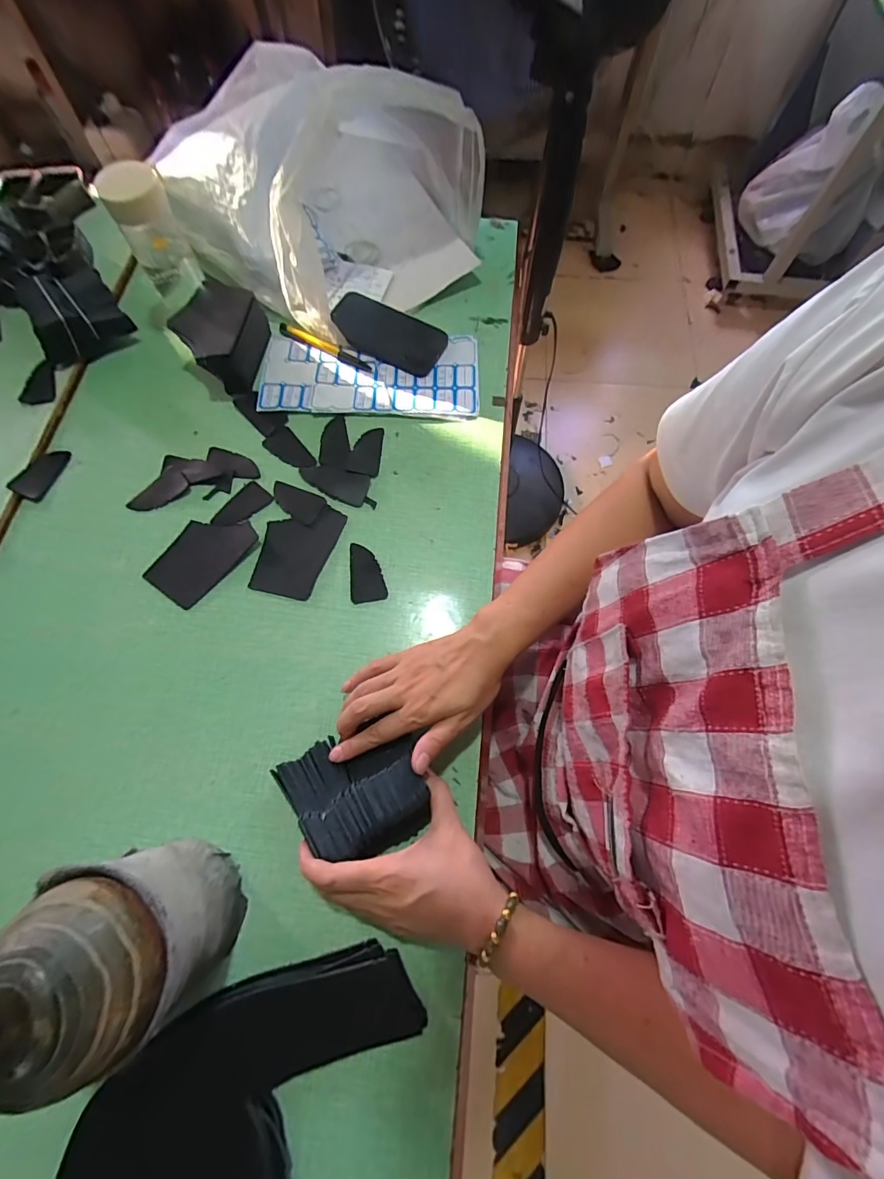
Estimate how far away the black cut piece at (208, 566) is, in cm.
47.1
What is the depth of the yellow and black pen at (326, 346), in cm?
56.7
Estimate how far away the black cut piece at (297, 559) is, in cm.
48.1
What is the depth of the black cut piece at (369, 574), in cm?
47.3
